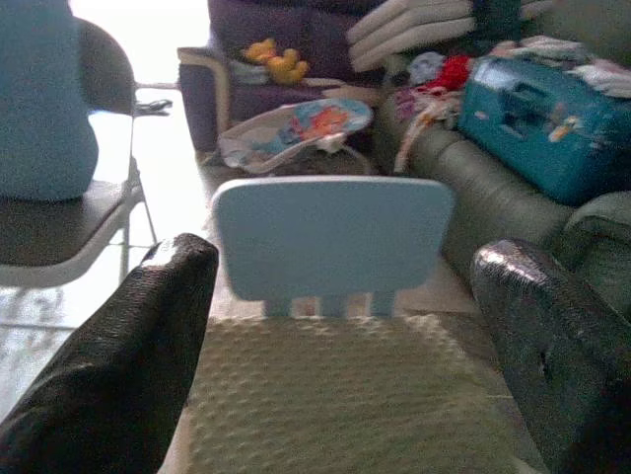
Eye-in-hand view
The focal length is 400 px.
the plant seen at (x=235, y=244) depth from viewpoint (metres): Not in frame
pillow (x, y): (x=344, y=395)
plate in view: Nope
sensor-to-point (x=325, y=438) distance (metres): 0.481
